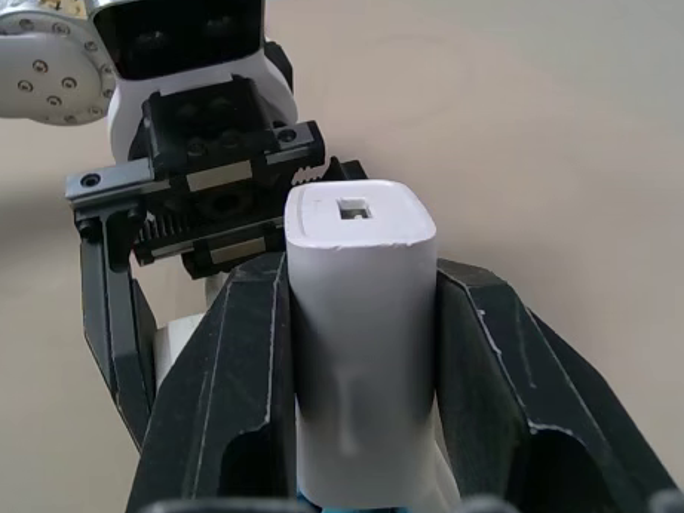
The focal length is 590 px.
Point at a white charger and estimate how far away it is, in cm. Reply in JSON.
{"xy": [362, 236], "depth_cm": 8.1}
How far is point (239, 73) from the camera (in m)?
0.167
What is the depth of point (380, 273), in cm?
7.9
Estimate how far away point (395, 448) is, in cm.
8.8
